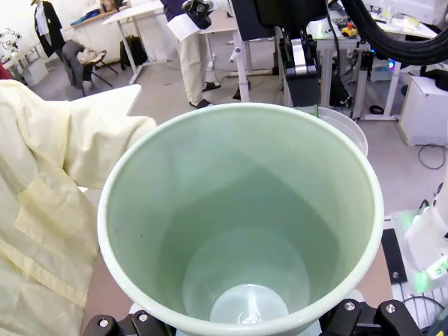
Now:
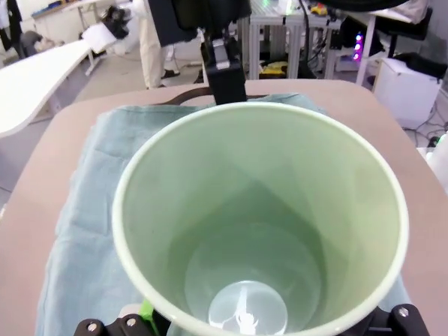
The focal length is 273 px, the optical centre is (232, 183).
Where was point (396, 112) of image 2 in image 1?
[425, 130]
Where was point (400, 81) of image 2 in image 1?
[427, 102]
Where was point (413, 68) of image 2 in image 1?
[442, 87]
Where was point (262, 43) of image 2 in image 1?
hidden
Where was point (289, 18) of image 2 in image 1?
[320, 42]
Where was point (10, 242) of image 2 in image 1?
[103, 297]
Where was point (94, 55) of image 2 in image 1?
[137, 62]
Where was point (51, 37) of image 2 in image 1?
[93, 47]
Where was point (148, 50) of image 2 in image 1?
[189, 67]
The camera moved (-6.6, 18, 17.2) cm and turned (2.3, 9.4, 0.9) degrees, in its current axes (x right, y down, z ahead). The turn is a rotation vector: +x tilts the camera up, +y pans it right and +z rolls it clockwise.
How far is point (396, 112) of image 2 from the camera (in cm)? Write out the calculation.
Same point in image 1: (425, 130)
Lens distortion: too large to triangulate
Estimated depth ≈ 173.6 cm
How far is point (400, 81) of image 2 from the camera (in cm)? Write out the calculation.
Same point in image 1: (427, 102)
Lens distortion: too large to triangulate
Estimated depth ≈ 153.1 cm
